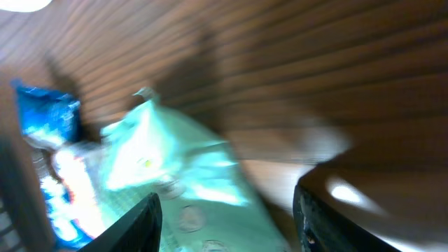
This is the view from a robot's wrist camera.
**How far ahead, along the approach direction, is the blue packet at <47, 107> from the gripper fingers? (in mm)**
96 millimetres

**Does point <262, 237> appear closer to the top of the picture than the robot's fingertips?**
no

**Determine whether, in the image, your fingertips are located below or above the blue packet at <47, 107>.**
below

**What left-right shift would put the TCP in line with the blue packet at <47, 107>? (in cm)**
14 centimetres to the left

